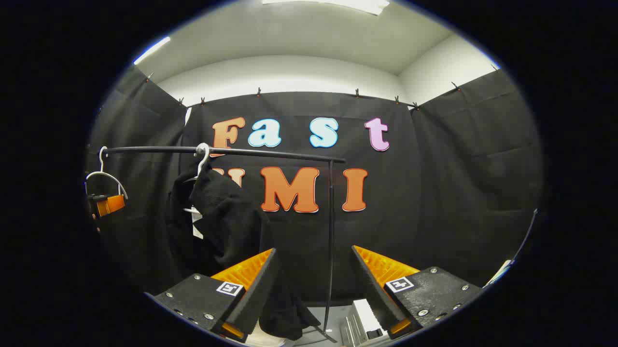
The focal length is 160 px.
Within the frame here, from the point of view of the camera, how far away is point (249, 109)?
1.106 meters

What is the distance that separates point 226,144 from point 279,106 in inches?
21.59

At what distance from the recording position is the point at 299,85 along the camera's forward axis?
46.15 inches

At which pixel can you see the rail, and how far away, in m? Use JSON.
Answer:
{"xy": [222, 151], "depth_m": 0.374}

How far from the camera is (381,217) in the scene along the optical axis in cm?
101.6

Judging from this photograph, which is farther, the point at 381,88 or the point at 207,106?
the point at 381,88

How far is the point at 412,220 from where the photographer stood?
1014 millimetres

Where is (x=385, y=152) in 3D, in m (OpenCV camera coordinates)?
(0.567, -0.223, 1.064)

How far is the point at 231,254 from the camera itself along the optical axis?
248mm

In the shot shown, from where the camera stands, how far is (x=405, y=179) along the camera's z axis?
1.044 meters

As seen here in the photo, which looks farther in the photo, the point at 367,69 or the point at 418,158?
the point at 367,69

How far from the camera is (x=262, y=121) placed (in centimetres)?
108.5

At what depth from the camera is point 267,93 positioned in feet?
3.729

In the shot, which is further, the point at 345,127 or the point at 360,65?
the point at 360,65

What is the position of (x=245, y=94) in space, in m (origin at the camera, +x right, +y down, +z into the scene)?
(-0.602, -0.876, 1.136)

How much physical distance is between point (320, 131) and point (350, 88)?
25.96 inches

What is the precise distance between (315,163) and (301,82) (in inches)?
37.19

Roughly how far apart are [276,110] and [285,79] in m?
0.475
